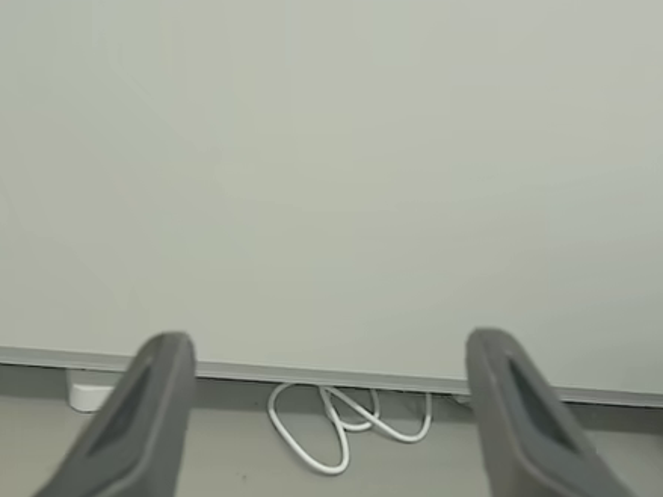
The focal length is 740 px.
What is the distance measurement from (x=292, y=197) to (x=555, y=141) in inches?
10.17

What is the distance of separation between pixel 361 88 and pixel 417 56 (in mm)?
56

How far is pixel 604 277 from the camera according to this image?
0.797 metres

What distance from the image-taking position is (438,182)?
0.723m

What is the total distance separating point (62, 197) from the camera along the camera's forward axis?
695 millimetres

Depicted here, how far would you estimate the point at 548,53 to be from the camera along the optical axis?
67.3 centimetres

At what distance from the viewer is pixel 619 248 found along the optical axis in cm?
77.9

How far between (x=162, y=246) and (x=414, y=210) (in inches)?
9.82

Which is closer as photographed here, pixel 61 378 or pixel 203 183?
pixel 203 183

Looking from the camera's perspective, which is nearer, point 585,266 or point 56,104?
point 56,104

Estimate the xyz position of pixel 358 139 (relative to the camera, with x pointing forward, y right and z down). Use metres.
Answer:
(0.695, 0.027, -0.100)

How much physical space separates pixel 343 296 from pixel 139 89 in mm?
285

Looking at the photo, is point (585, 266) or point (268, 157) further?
point (585, 266)

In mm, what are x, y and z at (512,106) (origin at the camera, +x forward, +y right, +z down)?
(693, 170, -132)

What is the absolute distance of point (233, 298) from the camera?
762mm

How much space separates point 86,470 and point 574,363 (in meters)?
0.836

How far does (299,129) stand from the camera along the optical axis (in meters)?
0.685

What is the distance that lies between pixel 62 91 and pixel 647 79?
0.528 metres

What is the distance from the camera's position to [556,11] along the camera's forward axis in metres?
0.657

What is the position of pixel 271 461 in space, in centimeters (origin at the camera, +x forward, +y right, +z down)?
(79.1, -6.4, 23.1)

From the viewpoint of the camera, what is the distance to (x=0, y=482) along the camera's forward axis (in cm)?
70.7
